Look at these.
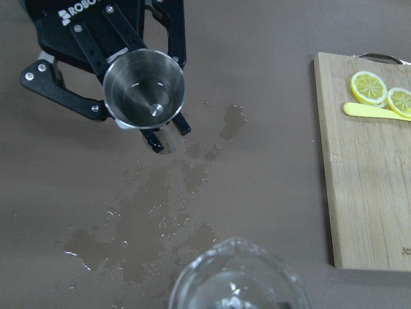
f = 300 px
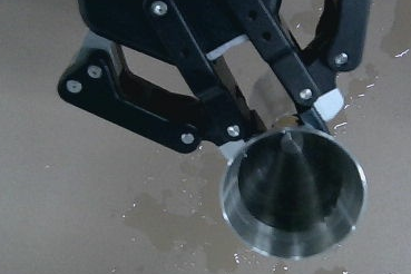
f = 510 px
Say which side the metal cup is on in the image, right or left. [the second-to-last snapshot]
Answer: left
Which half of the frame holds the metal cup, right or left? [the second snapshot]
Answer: right
